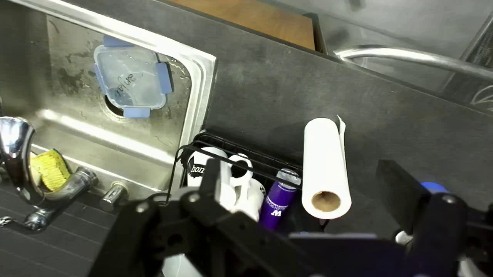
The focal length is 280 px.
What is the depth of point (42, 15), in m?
0.694
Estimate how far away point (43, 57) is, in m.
0.748
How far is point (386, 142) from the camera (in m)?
0.557
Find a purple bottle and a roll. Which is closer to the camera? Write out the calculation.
Purple bottle: pixel (276, 202), depth ≈ 55.6 cm
Roll: pixel (331, 201), depth ≈ 41.8 cm
Compare the depths: 41.8 < 55.6
Closer: roll
